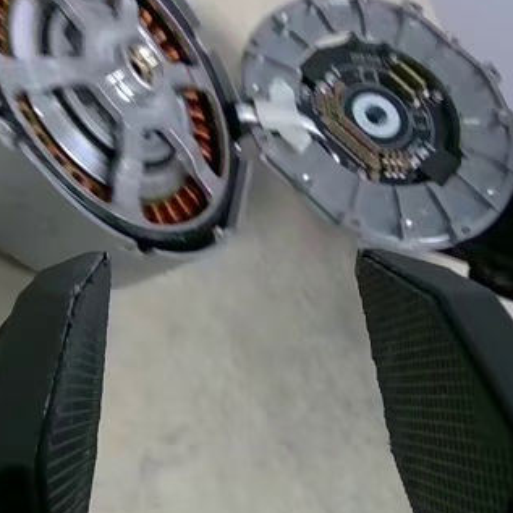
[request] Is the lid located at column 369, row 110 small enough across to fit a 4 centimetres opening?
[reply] No.
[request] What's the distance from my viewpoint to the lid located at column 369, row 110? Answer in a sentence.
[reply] From the viewpoint of this photo, the lid located at column 369, row 110 is 19.8 centimetres away.
